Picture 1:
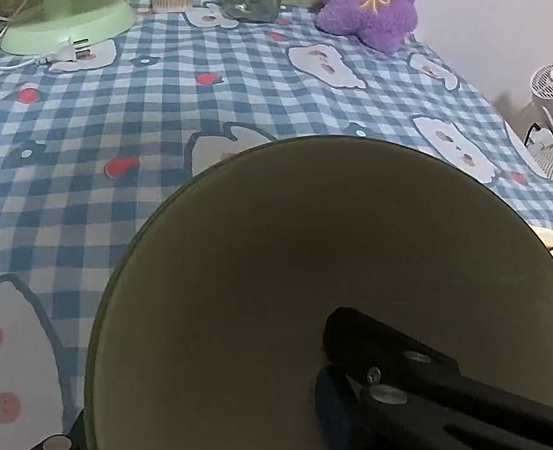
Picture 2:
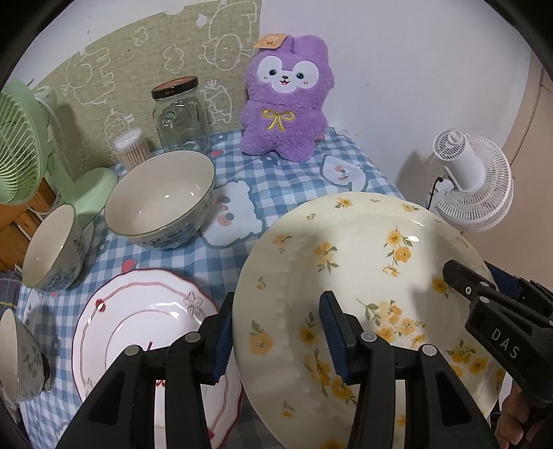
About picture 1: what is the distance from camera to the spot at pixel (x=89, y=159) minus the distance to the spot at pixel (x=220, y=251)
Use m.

~0.139m

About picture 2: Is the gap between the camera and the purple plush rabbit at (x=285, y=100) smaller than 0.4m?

yes

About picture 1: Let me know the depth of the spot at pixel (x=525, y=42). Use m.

~0.628m

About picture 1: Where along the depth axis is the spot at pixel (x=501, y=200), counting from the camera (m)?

~0.103m

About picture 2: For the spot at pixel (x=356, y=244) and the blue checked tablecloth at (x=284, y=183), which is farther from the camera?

the blue checked tablecloth at (x=284, y=183)

